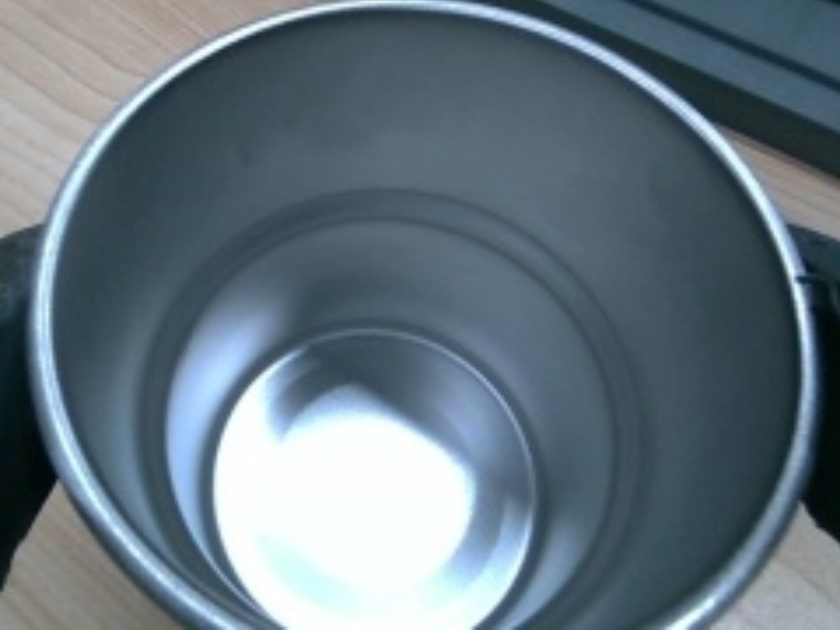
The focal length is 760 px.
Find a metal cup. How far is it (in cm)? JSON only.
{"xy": [425, 337], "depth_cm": 12.8}
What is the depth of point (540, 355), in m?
0.11
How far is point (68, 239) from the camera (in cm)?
7.2
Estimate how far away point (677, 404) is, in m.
0.09
